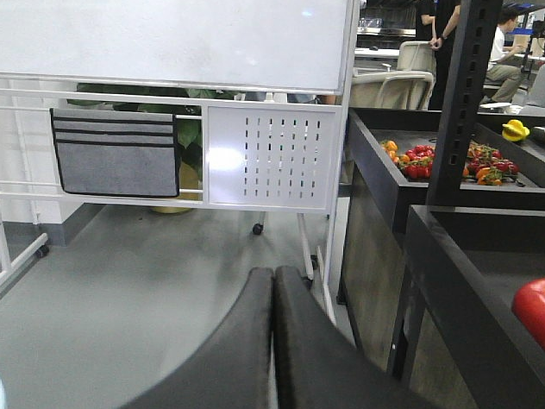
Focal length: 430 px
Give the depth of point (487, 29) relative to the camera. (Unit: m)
0.65m.
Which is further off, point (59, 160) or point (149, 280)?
Point (149, 280).
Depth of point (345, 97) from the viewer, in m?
1.26m.
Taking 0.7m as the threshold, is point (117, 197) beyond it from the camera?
Yes.
